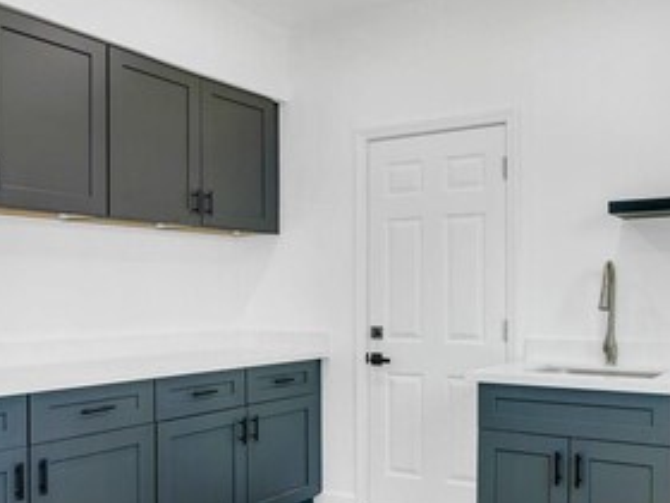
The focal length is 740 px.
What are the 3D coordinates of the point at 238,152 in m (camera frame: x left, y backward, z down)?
(0.51, -4.34, -0.55)

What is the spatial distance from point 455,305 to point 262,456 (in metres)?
1.28

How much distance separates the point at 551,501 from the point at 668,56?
205 centimetres

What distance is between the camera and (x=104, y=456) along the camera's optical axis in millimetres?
3180

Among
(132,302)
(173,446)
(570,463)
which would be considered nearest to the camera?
(570,463)

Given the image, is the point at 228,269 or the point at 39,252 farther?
the point at 228,269

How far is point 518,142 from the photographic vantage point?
366cm

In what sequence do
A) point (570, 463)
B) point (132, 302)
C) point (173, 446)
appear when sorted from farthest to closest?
point (132, 302) > point (173, 446) > point (570, 463)

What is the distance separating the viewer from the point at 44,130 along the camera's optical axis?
11.2 ft

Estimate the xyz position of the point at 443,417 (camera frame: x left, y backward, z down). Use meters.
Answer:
(-0.59, -3.88, 0.89)

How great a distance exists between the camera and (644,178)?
10.8 feet

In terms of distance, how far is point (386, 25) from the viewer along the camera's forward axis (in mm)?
4212

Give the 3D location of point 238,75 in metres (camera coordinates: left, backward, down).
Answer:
(0.51, -4.34, -0.97)

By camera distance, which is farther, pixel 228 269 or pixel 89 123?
pixel 228 269

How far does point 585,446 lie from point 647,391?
34 centimetres

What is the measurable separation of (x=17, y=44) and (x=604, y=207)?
261cm

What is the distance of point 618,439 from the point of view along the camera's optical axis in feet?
8.84

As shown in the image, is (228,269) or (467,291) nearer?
(467,291)

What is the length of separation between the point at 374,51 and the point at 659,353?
7.45ft

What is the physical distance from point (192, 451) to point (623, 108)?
2570mm

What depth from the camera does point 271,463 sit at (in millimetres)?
3970

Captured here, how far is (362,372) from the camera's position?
13.7 feet

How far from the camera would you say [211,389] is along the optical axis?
3.65 meters
